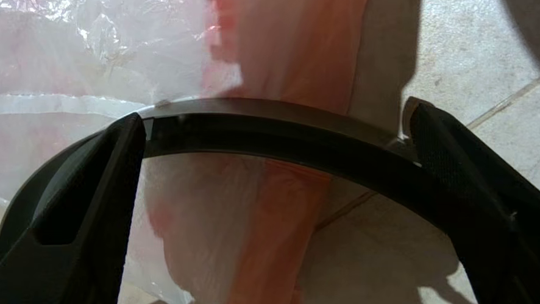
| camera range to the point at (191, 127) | 12.7 cm |
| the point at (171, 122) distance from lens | 12.7 cm |
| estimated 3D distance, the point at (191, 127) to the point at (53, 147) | 9.9 cm |
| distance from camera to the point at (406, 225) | 18.2 cm |
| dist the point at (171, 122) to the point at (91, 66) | 6.8 cm |
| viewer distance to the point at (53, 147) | 18.4 cm |
